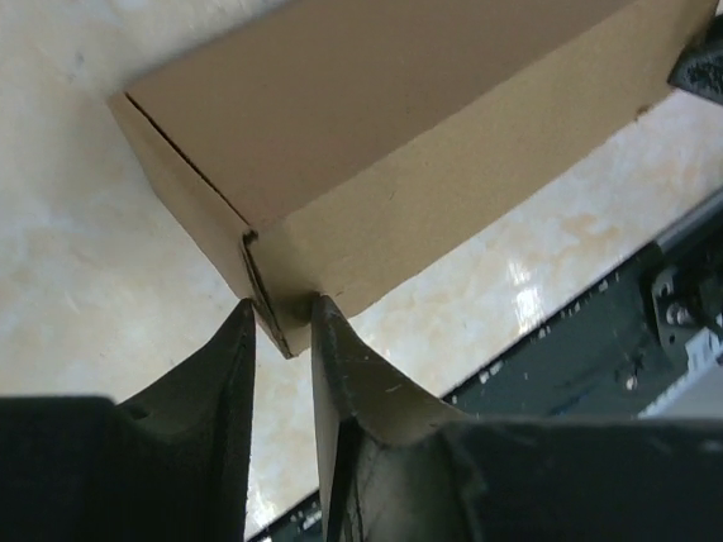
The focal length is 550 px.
[request] From the wrist camera, does the box @ (342, 136) show up left or right of the gripper? Use a full sentence.
[reply] Aligning the TCP with the box @ (342, 136) requires a shift to the right.
[request] How much does the wrist need to advance for the fingertips to be even with the box @ (342, 136)? Measure in inches. Use a full sentence.
[reply] Projected onto the approach axis, the distance from the fingertips to the box @ (342, 136) comes to 1.1 inches.
